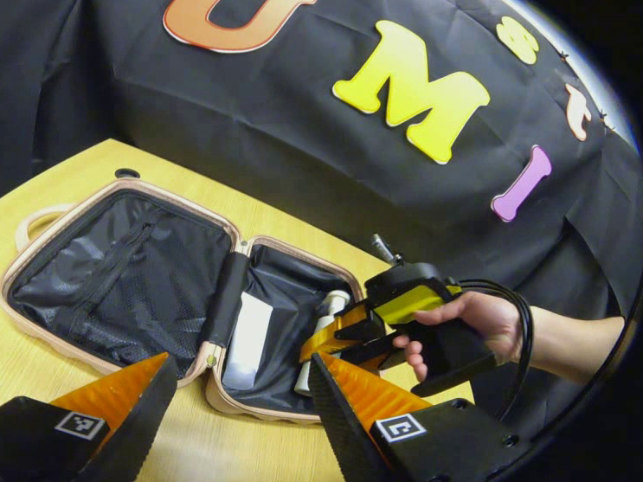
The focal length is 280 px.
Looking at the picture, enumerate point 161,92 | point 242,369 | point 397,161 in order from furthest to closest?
point 397,161 → point 161,92 → point 242,369

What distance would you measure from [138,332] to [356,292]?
1.139 feet

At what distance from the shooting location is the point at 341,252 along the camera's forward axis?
0.68 meters

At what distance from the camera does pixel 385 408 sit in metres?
0.09

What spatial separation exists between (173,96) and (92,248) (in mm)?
413

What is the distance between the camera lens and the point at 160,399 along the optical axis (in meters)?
0.09

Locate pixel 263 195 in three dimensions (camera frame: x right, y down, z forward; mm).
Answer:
(-132, -122, 619)

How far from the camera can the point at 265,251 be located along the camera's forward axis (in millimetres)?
425

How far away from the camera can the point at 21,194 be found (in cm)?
21.2

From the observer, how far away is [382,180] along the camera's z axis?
2.052ft

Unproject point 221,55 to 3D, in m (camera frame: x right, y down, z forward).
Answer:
(-0.165, -0.420, 0.399)

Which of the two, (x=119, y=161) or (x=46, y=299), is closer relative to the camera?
(x=46, y=299)

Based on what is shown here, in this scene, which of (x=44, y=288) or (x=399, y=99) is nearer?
(x=44, y=288)

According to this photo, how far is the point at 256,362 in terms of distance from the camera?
0.29m

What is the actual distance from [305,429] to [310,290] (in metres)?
0.26

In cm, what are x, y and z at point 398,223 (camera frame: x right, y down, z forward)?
(20.7, -5.1, 71.1)

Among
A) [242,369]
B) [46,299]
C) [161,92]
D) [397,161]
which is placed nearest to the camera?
[46,299]

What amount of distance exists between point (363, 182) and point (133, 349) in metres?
0.58

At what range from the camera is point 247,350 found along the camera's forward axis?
0.29 m

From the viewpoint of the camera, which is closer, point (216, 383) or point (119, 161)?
point (216, 383)

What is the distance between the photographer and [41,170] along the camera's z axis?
39.5 centimetres

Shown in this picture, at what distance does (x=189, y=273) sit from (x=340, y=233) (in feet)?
1.56

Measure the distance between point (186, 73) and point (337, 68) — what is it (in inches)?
12.06
